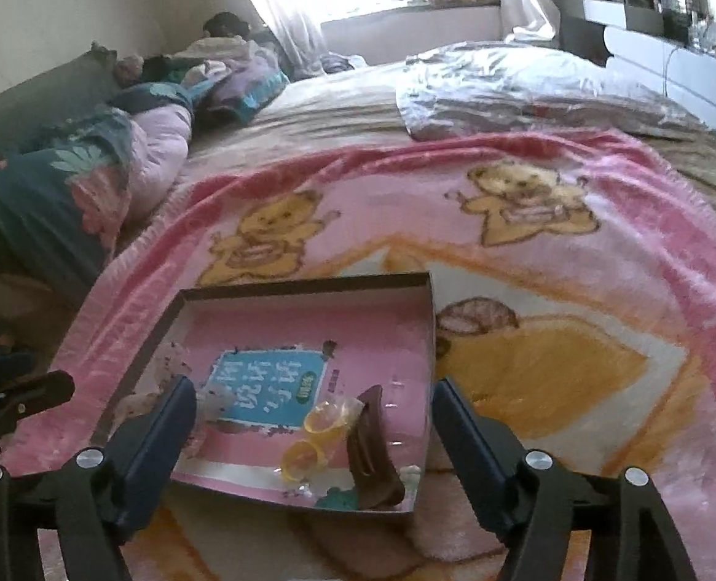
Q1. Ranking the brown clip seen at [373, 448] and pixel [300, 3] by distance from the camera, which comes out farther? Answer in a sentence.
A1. When the brown clip seen at [373, 448] and pixel [300, 3] are compared by camera distance, the farther is pixel [300, 3].

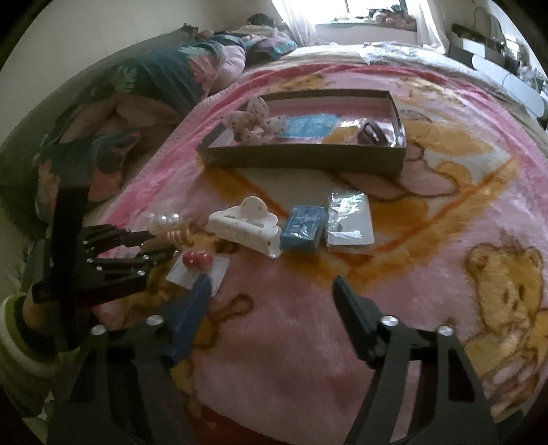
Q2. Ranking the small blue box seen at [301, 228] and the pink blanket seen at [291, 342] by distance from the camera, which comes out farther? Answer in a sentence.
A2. When the small blue box seen at [301, 228] and the pink blanket seen at [291, 342] are compared by camera distance, the farther is the small blue box.

